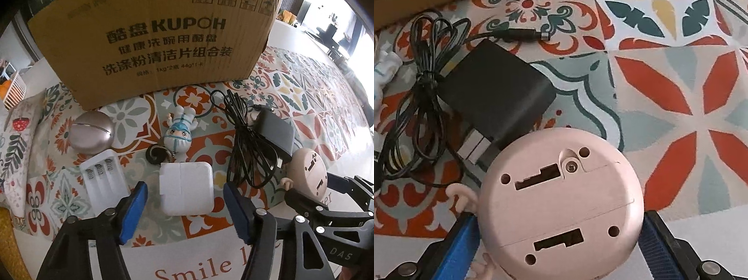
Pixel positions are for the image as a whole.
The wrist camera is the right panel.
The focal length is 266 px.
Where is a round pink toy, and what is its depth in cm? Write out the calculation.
Location: (562, 206)
Opposite edges: (480, 230), (641, 187)
Size in pixels = √((641 − 480)² + (230 − 187)²) = 167 px
Real size ≈ 6.7 cm
Depth = focal length × real size ÷ size in pixels = 266 × 6.7 ÷ 167 = 10.7 cm
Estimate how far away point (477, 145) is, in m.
0.137
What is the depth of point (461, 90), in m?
0.124
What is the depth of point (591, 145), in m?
0.107
